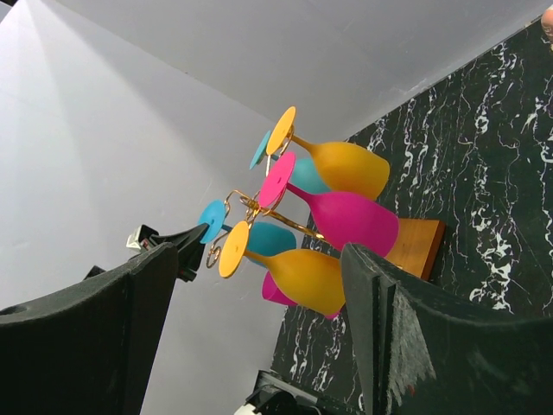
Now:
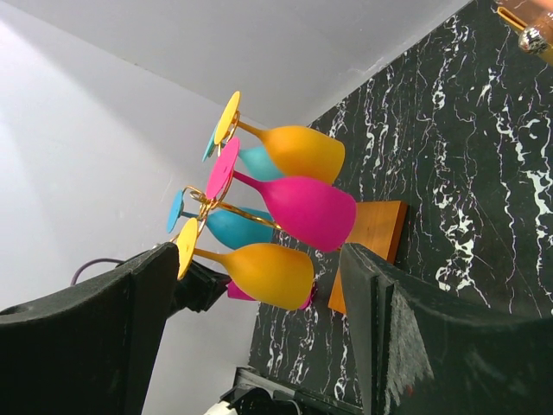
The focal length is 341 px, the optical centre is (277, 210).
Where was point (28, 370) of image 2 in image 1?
on the gripper
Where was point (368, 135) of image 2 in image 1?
[407, 154]
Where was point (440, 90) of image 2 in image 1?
[483, 115]
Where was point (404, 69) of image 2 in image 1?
[447, 92]
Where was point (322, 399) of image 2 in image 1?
[345, 408]
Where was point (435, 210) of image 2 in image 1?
[472, 232]
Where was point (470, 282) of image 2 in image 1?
[505, 305]
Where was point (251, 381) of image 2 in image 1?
[273, 385]
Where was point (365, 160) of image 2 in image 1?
[402, 178]
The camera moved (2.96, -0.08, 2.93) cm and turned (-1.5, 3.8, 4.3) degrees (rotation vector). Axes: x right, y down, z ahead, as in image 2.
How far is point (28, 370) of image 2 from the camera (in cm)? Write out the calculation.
Match in image 1: it moves with the camera, so can't triangulate
Depth ~ 5.6 cm
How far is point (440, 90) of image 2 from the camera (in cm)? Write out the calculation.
Match in image 1: (483, 115)
Lens distortion: small
With the camera's turn undone = (483, 115) rotated by (1.5, -3.8, -4.3) degrees = (447, 95)
Shift in x = 447 - 440 = 7 px, too small to triangulate
Depth ~ 60.0 cm
